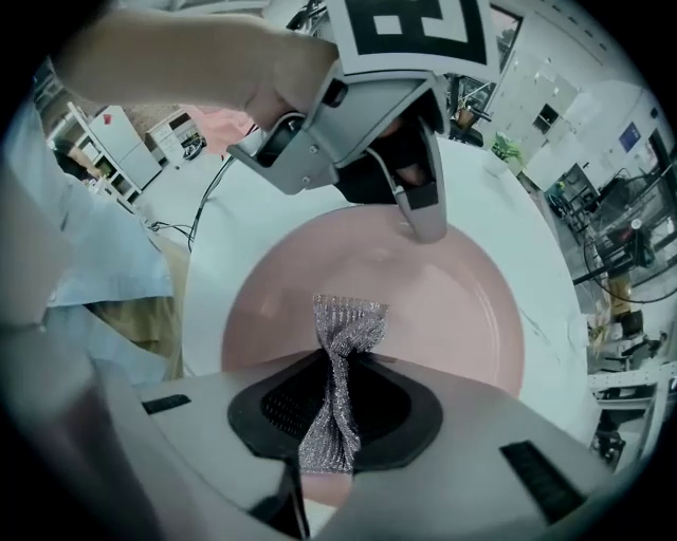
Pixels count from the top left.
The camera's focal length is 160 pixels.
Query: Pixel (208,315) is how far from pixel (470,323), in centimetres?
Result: 24.8 centimetres.
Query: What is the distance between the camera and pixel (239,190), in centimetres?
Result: 18.5 centimetres.
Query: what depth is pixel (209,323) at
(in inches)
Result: 4.7 inches.
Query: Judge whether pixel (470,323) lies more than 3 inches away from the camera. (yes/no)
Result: Yes.
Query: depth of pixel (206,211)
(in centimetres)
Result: 17.1 centimetres.
